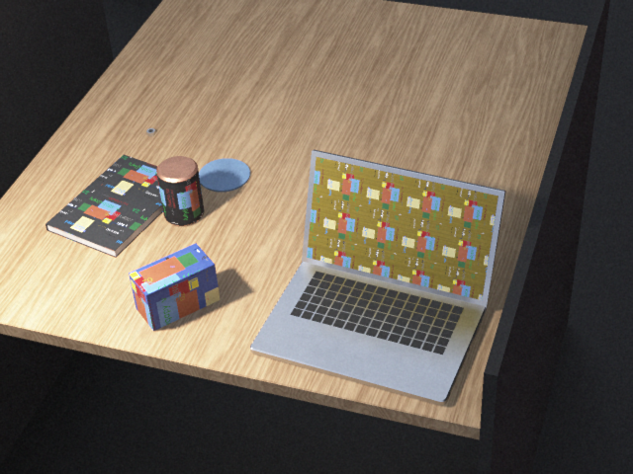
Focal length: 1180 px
(1) I need to know if the book @ (112, 207) is closer than 4m to the camera. (yes/no)
Solution: yes
(2) What's the depth of the can @ (180, 191) in this frame?
Solution: 2.10m or so.
(3) The coaster @ (224, 175) — depth?
Solution: Its depth is about 2.26m.
